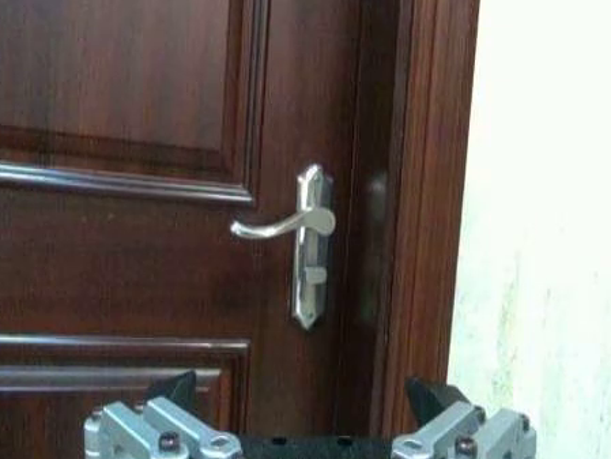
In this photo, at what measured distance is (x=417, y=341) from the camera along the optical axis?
18.04 inches

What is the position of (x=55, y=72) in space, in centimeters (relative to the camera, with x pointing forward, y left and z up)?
(45.3, 26.5, 12.4)

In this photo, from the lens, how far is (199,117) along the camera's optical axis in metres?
0.497

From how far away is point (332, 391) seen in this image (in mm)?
544

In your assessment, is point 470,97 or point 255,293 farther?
point 255,293

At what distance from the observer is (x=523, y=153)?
504 mm

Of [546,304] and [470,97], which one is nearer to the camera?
[470,97]

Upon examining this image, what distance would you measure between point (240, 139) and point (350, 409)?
0.878 feet

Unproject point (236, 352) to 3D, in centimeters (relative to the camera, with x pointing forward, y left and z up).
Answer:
(51.6, 8.2, -10.8)

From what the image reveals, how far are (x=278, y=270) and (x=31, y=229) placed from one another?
27.0cm

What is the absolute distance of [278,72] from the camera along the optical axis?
520 millimetres

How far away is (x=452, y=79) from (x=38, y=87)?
428mm

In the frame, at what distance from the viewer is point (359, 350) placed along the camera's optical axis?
0.506 metres

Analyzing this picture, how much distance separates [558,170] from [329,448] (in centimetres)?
47.8

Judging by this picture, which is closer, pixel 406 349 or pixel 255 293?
pixel 406 349

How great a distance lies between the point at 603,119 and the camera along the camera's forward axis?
532mm

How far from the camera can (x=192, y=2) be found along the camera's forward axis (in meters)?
0.490
